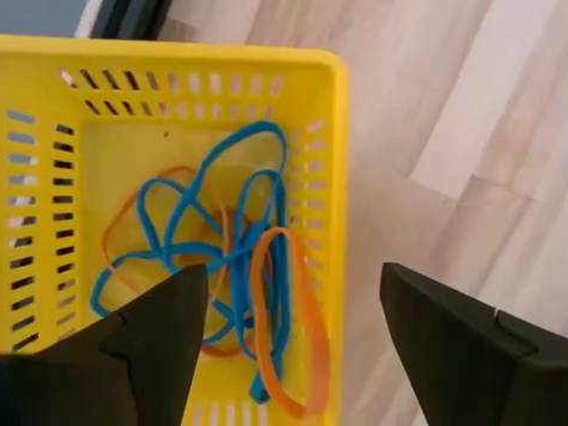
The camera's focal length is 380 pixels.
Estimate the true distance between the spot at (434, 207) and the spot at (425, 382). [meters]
0.100 meters
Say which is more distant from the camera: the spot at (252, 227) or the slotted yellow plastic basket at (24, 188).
the spot at (252, 227)
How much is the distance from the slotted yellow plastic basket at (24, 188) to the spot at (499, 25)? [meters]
0.195 meters
